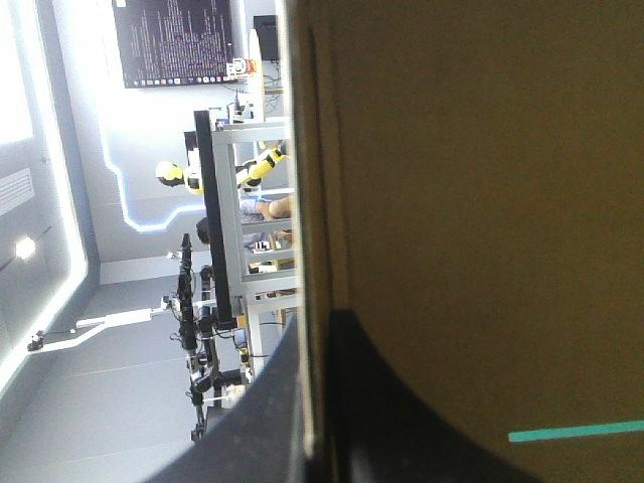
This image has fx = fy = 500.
Q: Now determine: point column 189, row 95 or point column 142, row 460, which is farther from the camera?
A: point column 189, row 95
Q: In this picture, how far from the camera is point column 57, row 449? A rough figure will do. Don't use digits.
A: eight feet
Q: What is the depth value of point column 53, row 305? A rough figure will do. Don't use digits.
A: ten feet
Q: Tell me which of point column 23, row 94 and point column 63, row 342 is more distant from the lens.
A: point column 23, row 94
Q: camera to point column 124, row 422 distance pls
A rough figure will do. Don't use digits.
A: eight feet
Q: Find the real distance, not the image one, between point column 53, row 305 and point column 57, row 449. A rough figure will do. Don't use digits.
A: three feet
Q: What's the straight distance from point column 23, row 94 over to point column 63, row 342? A rough figure will do. Don't use digits.
A: six feet
